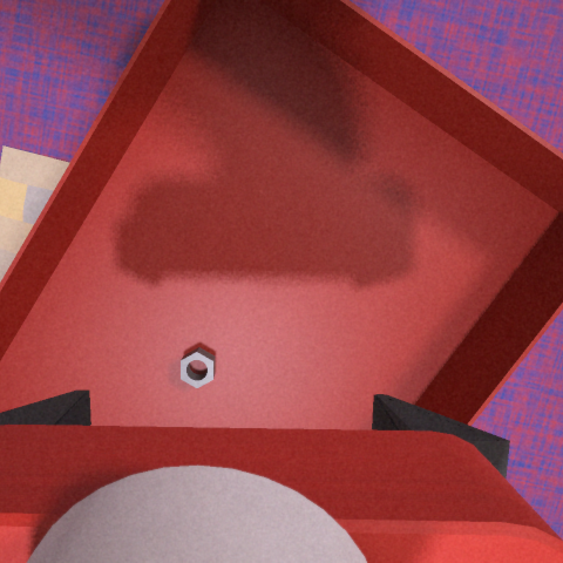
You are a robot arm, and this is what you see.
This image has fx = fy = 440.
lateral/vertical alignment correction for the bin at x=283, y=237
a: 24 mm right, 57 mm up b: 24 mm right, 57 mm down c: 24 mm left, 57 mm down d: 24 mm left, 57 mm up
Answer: a
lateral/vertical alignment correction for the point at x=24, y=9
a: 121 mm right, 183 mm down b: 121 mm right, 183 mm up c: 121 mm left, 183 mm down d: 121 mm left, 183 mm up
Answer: d
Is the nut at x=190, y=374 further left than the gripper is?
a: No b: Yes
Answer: b
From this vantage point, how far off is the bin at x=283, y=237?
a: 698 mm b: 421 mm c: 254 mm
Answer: c
